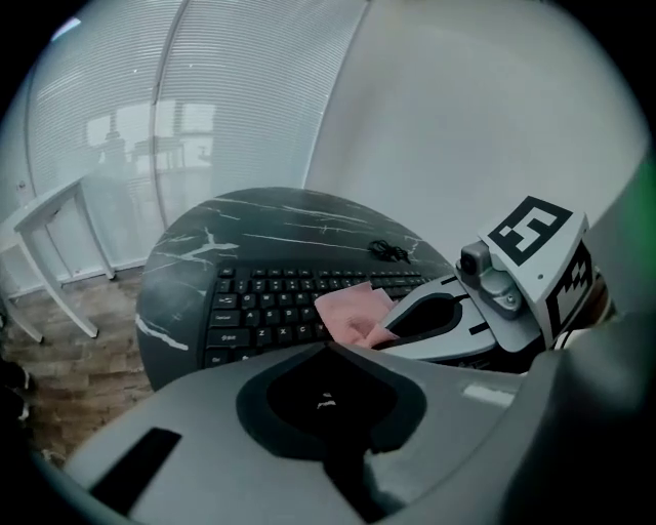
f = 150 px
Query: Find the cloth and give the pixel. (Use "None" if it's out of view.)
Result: (354, 313)
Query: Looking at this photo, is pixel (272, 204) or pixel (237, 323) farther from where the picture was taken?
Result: Pixel (272, 204) is the more distant one.
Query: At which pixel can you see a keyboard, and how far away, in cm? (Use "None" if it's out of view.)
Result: (278, 309), 15.2 centimeters
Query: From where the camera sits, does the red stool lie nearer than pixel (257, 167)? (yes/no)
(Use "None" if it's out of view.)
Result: None
